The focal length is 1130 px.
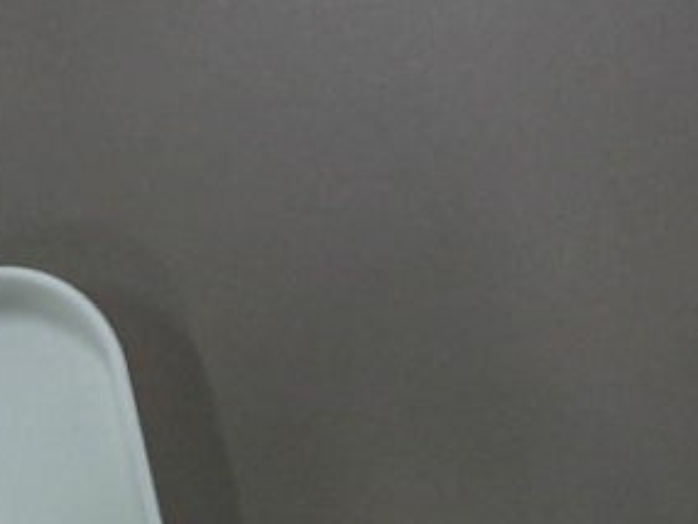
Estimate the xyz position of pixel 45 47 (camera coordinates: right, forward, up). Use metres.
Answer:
(-0.086, 0.317, 0.061)

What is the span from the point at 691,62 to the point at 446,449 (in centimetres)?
12.2

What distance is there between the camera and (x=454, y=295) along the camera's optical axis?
30.0 cm

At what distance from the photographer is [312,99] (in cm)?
31.0

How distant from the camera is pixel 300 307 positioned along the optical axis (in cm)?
30.3

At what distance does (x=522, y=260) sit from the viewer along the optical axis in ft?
0.984

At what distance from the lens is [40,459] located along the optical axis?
0.989 ft

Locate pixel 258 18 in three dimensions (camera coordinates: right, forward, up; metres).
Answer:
(-0.025, 0.314, 0.068)

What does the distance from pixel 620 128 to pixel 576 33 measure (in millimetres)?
29

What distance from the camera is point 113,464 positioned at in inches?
11.81

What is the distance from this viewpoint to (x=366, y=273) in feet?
0.993

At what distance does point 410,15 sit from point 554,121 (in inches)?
1.93

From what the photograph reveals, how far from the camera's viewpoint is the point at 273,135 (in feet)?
1.014

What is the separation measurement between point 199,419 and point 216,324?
0.084 ft

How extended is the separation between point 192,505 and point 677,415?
127 millimetres

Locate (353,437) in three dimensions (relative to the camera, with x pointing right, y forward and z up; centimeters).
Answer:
(0.1, 29.8, -4.6)

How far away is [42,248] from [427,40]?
0.120 m

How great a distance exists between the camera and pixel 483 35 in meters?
0.308
